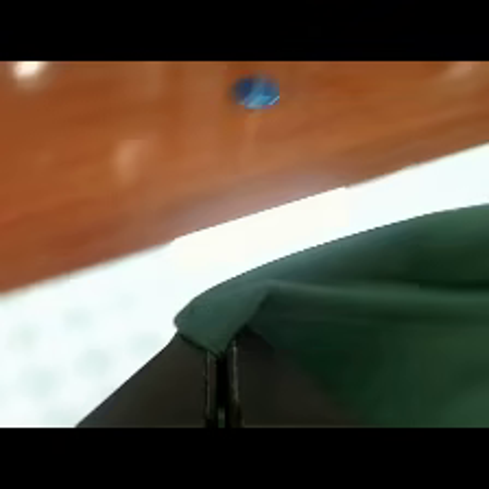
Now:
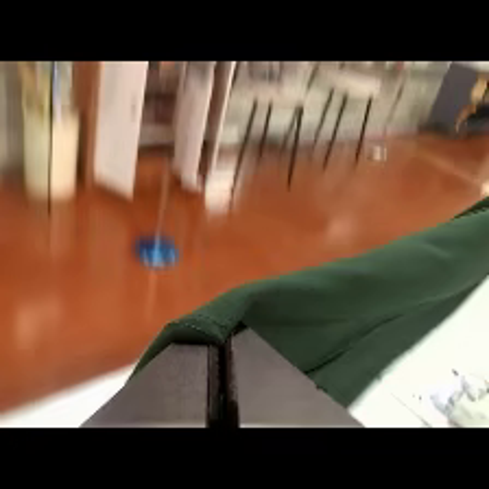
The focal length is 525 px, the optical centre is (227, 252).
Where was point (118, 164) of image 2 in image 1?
out of view
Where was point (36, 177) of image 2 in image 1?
out of view
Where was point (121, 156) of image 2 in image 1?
out of view
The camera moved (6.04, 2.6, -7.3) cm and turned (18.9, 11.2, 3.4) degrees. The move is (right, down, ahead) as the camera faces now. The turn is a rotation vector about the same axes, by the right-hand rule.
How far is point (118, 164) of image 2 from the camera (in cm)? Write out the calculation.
Same point in image 1: out of view, so can't triangulate
Depth ≈ 159.6 cm
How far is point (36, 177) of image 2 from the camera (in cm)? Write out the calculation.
Same point in image 1: out of view, so can't triangulate
Depth ≈ 150.3 cm
